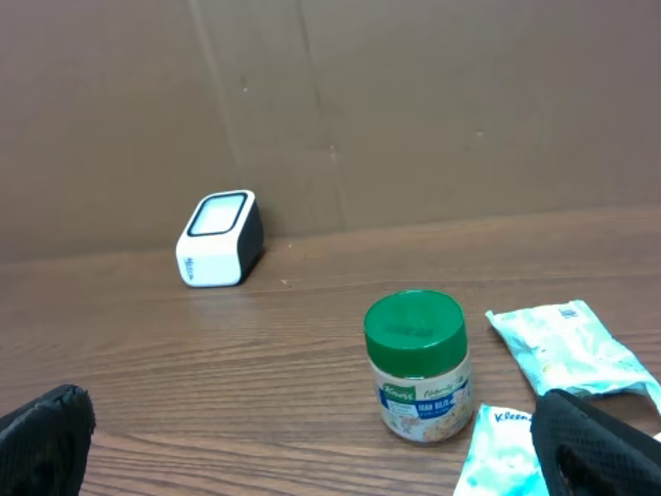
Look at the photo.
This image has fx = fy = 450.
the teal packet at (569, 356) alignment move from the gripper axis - Right 6.7 inches and down 5.0 inches.
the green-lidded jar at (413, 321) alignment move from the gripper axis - Right 2.3 inches and down 3.6 inches.
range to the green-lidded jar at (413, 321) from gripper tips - 7.9 inches.
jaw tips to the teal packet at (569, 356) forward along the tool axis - 7.0 inches.
